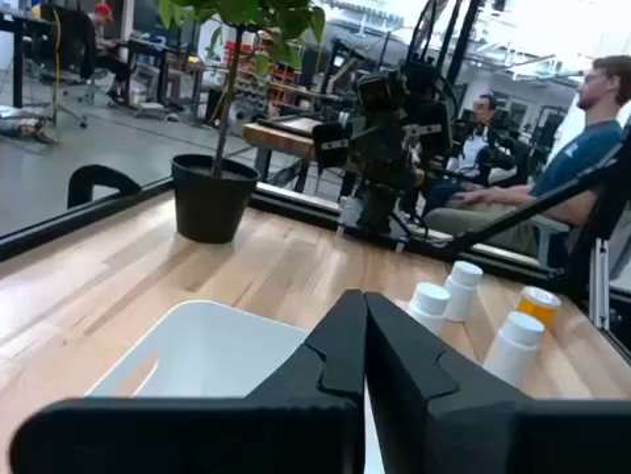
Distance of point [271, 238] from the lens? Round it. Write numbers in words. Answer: sixty-six centimetres
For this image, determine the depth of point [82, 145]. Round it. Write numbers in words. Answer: four hundred twenty-five centimetres
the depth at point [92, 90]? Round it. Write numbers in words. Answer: five hundred seventeen centimetres
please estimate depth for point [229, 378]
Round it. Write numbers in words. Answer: thirty-one centimetres
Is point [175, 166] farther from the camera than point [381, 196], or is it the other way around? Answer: point [381, 196]
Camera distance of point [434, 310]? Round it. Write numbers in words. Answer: forty-six centimetres
